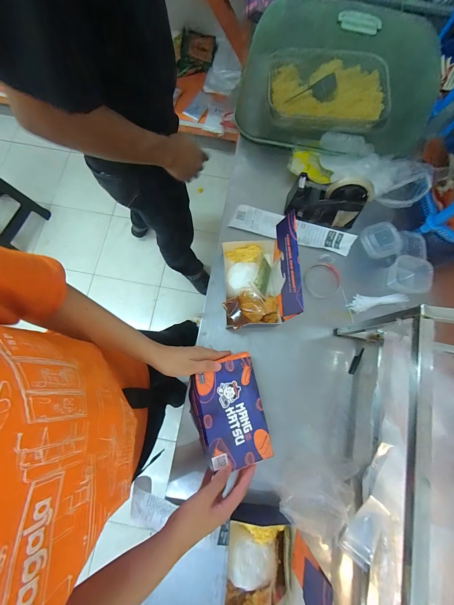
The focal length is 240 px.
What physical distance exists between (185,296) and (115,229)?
61.1cm

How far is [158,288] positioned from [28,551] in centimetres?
124.9

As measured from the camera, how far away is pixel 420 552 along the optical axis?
0.244 metres

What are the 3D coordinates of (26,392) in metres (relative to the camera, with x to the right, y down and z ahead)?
(-0.150, 0.067, 0.174)

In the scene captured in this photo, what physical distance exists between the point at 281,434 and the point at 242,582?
23.2cm

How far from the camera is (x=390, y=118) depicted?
0.557 m

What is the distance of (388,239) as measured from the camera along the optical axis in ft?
1.836

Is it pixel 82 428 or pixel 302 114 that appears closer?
pixel 82 428

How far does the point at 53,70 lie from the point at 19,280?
625 mm

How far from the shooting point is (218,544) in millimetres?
421

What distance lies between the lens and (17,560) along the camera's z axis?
15.5 centimetres

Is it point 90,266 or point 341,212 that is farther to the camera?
point 90,266

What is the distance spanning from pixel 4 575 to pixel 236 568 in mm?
383

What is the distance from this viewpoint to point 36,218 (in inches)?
55.97

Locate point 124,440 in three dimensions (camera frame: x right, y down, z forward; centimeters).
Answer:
(-12.1, 16.3, 27.7)

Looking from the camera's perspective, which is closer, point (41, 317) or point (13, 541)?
point (13, 541)

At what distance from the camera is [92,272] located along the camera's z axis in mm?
1424

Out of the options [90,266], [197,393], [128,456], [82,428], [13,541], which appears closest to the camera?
[13,541]

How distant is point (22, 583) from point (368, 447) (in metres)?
0.534

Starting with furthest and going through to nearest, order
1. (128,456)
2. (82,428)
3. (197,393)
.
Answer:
(197,393) → (128,456) → (82,428)

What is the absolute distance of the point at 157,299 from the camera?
53.24 inches

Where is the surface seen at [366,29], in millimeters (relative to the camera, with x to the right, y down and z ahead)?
(276, -542, 499)

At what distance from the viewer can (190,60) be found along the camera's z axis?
1342 millimetres
